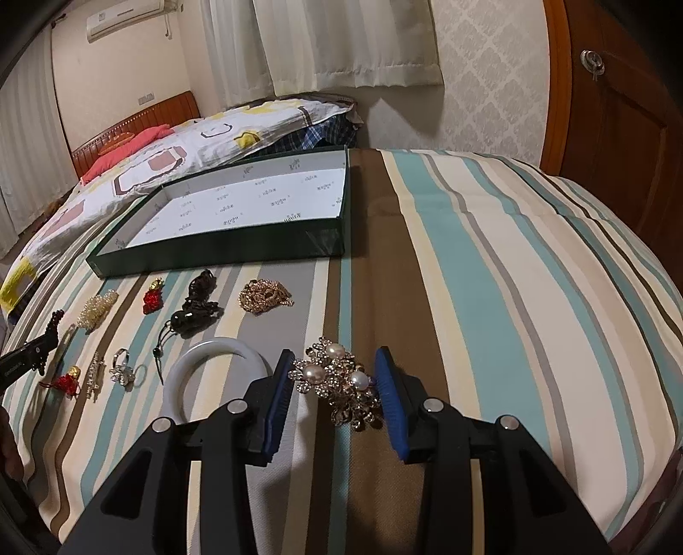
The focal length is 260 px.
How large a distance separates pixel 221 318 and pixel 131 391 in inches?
3.57

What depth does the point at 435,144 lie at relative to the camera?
738 mm

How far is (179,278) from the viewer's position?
21.3 cm

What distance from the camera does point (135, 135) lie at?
4.705 feet

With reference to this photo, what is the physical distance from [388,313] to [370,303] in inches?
0.53

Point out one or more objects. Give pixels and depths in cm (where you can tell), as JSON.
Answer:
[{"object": "green tray", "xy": [213, 256], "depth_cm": 21.0}, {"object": "gold chain", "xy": [264, 296]}, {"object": "pearl brooch", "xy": [341, 382], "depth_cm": 11.8}, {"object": "white bangle", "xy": [213, 367]}]

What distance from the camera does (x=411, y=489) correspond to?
0.087 m

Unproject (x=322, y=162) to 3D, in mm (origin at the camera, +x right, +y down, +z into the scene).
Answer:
(-15, -184, 338)

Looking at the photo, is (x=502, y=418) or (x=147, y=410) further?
(x=147, y=410)

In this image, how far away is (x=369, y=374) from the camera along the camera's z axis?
0.132 meters

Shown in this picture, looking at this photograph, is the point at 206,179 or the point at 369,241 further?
the point at 206,179

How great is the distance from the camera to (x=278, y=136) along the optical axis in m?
0.746

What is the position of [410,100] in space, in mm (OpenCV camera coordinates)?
(261, -644, 679)

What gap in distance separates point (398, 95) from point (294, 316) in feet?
2.981

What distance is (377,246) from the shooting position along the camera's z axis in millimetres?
206

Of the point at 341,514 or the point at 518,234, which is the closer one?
the point at 341,514

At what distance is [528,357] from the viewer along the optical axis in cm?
12.1

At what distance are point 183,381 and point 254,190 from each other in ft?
0.885
